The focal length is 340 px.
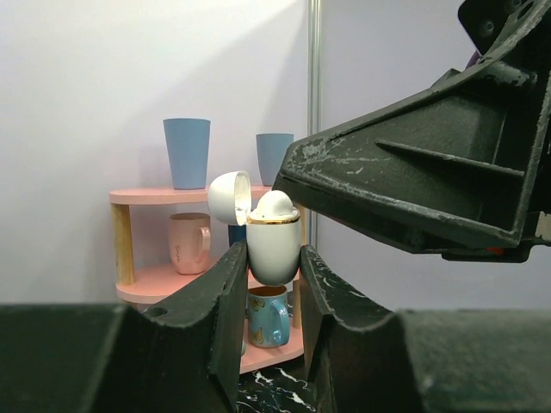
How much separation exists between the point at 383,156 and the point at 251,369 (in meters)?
0.625

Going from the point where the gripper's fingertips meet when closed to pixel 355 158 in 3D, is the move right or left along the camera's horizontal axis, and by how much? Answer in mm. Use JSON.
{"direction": "right", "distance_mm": 30}

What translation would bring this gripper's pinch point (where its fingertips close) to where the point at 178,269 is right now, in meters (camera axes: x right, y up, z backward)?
(-0.187, -0.096, -0.497)

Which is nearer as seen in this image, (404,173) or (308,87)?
(404,173)

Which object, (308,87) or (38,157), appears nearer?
(38,157)

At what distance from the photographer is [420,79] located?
0.807 meters

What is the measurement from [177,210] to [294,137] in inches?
17.15

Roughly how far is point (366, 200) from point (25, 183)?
0.632 m

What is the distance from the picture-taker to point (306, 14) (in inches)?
39.00

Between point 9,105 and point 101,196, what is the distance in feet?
0.663

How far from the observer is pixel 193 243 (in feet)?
2.034

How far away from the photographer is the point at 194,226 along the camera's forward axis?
616mm

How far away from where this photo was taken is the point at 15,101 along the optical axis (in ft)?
1.773

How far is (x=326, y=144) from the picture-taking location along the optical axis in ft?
0.394

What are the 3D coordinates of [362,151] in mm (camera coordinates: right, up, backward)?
(31, 21, -121)

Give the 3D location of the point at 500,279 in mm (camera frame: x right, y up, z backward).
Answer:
(493, -153, -732)

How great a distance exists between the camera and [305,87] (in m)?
1.023

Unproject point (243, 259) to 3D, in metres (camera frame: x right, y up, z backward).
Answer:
(-0.012, -0.018, -0.123)

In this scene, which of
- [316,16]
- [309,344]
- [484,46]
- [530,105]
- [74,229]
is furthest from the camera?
[316,16]

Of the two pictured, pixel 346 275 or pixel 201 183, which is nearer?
pixel 201 183

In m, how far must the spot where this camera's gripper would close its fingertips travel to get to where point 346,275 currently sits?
0.922

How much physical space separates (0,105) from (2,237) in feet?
0.692

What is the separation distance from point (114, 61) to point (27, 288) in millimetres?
443

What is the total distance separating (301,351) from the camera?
0.695 metres

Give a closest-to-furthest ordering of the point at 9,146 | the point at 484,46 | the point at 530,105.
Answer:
the point at 530,105 < the point at 484,46 < the point at 9,146

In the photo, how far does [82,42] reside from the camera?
0.599 metres

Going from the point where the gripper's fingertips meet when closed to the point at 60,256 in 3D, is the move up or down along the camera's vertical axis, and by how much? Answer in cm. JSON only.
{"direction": "down", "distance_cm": 6.6}
